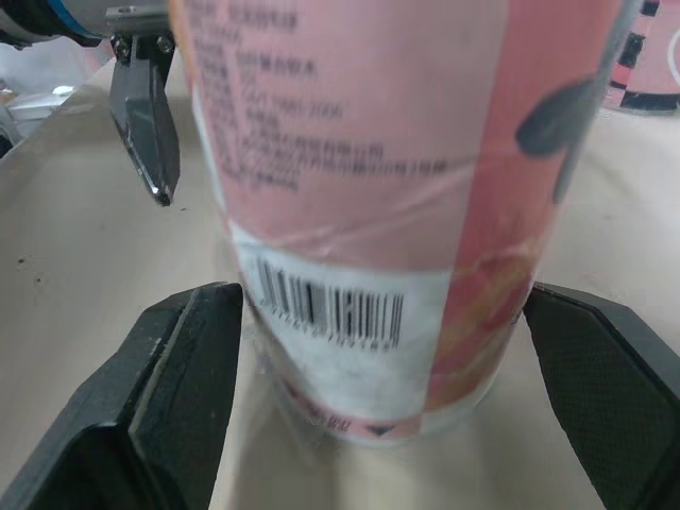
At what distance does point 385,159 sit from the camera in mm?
52

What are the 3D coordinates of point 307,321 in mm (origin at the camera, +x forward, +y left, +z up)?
(73, 6, -12)

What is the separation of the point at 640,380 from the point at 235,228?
2.64 inches

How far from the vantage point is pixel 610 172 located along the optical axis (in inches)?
7.50

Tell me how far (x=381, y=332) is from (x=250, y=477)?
4.9 centimetres

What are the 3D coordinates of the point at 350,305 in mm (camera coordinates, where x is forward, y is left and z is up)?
(67, -2, -8)

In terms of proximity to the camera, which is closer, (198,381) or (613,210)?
(198,381)

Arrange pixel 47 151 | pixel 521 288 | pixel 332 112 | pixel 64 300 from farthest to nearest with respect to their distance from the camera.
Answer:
pixel 47 151
pixel 64 300
pixel 521 288
pixel 332 112

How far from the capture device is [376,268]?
61 mm

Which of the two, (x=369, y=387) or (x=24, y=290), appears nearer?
(x=369, y=387)

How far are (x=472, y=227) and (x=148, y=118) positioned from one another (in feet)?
0.33

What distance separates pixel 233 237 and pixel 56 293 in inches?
3.78

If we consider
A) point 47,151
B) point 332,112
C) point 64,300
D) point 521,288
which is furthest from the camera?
point 47,151

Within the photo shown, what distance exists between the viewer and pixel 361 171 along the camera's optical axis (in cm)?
5.3

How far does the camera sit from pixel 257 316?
85mm

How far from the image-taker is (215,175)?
0.219 ft

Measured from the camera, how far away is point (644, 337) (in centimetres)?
6.7

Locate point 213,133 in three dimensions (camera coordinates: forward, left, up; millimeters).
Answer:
(61, 19, 18)

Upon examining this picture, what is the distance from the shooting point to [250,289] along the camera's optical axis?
0.263 ft

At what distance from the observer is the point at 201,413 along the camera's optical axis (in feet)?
0.22

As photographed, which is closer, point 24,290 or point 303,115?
point 303,115

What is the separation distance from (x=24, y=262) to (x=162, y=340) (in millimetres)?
115
